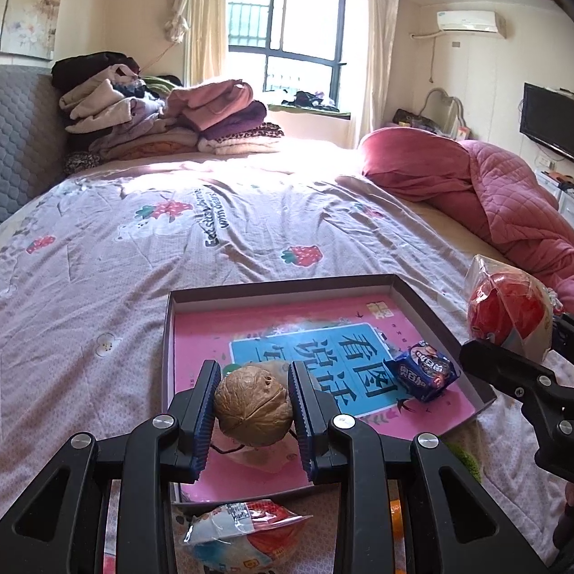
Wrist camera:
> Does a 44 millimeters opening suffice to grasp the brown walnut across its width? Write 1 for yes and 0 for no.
1
